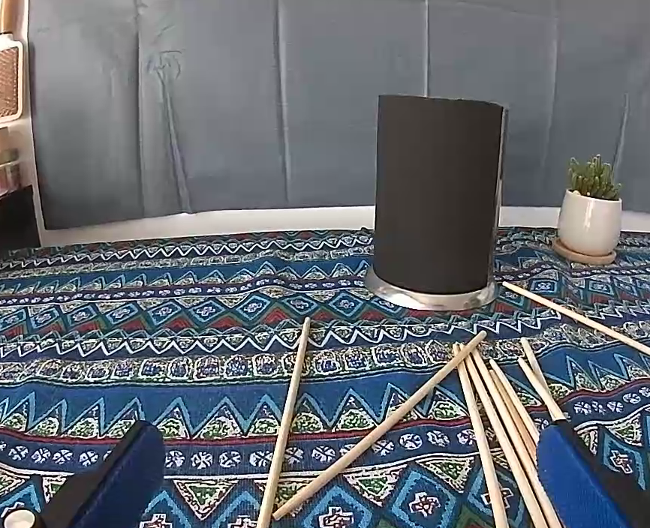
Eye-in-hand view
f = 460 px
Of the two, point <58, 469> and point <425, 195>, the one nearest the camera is point <58, 469>.
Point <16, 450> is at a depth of 0.190 m.
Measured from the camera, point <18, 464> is 0.181 m away.
